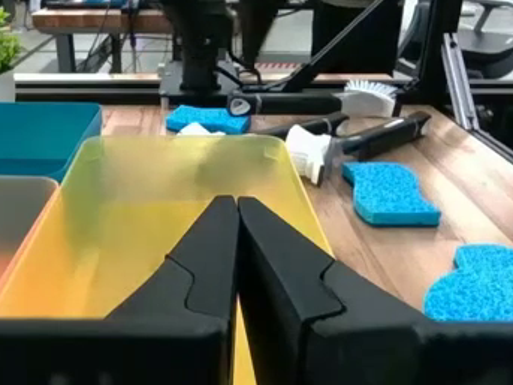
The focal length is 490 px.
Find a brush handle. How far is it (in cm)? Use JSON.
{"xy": [246, 104], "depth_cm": 72.4}
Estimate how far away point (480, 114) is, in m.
0.842
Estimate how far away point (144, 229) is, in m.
0.451
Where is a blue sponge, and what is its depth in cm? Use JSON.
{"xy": [512, 285], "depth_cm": 35.3}
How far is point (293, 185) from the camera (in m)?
0.406
